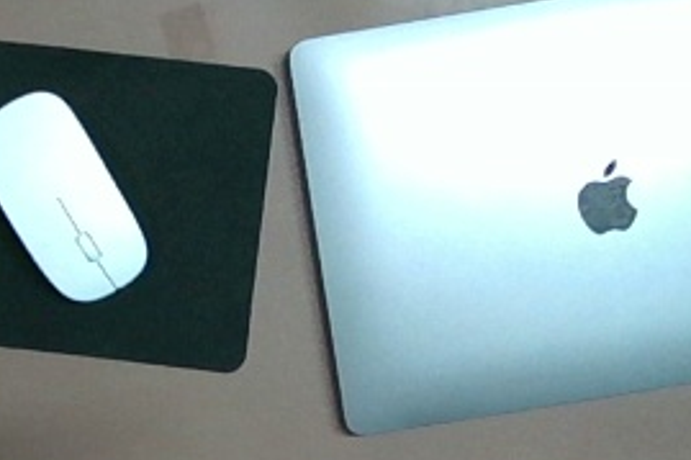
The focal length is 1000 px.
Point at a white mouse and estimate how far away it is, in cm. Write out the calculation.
Location: (52, 183)
Opposite edges: (4, 105), (117, 292)
Size in pixels = sqrt((117 - 4)^2 + (292 - 105)^2) = 218 px
Real size: about 11.2 cm
Distance = focal length * real size / size in pixels = 1000 * 11.2 / 218 = 51.4 cm
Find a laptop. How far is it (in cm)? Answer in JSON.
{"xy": [604, 194], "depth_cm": 51.7}
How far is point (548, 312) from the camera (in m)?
0.526
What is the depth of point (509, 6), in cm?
50.9
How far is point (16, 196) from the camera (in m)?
0.509
